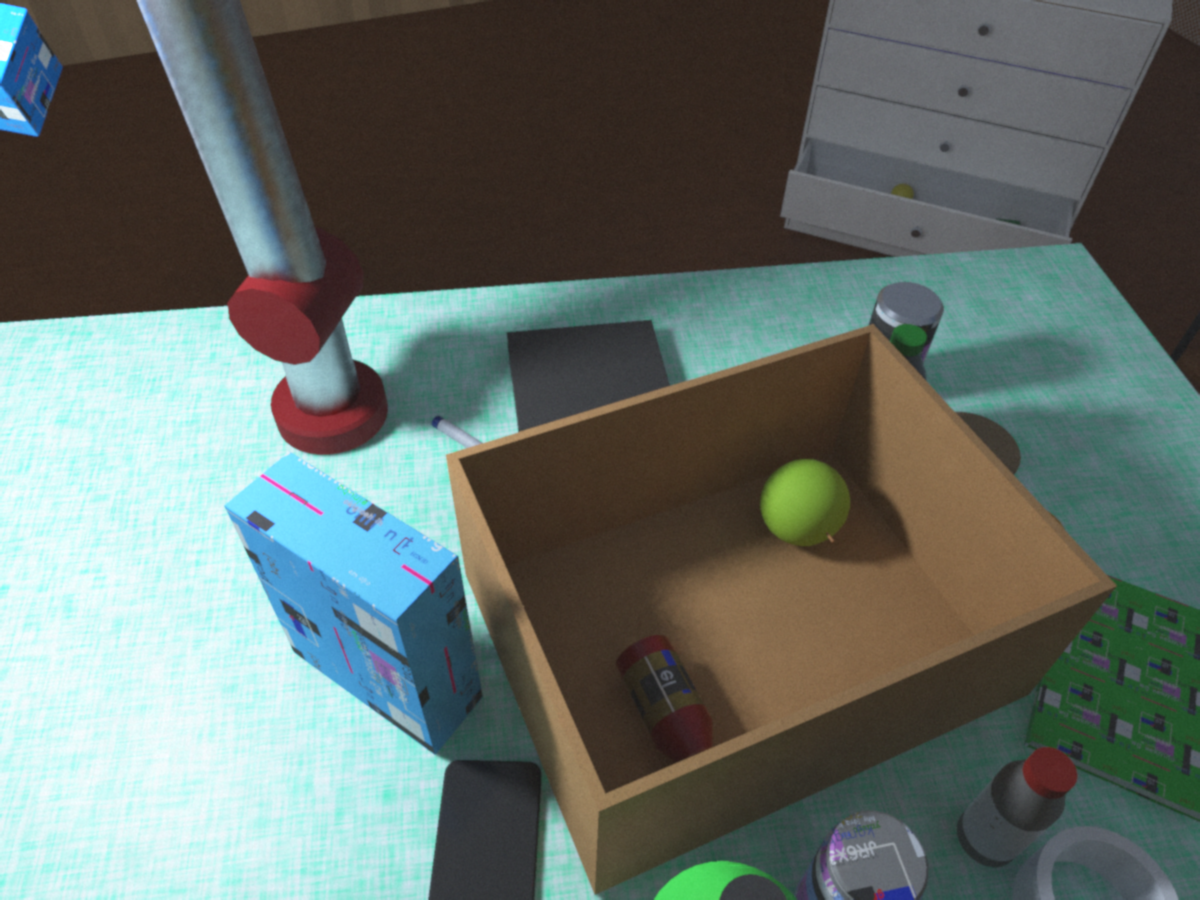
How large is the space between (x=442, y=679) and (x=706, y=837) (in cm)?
22.8

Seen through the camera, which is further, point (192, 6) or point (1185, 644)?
point (1185, 644)

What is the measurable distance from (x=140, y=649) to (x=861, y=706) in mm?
597

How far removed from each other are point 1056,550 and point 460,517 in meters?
0.459

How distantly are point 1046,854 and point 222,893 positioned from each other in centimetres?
58.9

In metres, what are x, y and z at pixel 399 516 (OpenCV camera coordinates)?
(-0.194, 0.064, 0.895)

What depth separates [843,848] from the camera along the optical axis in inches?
22.85

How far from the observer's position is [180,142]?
3.034m

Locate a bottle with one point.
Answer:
(666, 698)

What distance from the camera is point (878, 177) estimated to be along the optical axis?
2.607 m

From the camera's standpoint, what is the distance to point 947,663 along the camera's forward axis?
62.2 centimetres

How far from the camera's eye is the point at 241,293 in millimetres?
802

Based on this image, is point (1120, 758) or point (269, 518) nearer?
point (269, 518)

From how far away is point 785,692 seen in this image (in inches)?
30.67

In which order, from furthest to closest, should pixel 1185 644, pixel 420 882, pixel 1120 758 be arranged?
1. pixel 1185 644
2. pixel 1120 758
3. pixel 420 882

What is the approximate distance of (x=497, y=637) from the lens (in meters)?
0.764

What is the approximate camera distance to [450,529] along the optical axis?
34.90 inches

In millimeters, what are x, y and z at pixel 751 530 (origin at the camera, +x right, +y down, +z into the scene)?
(145, 77, 888)
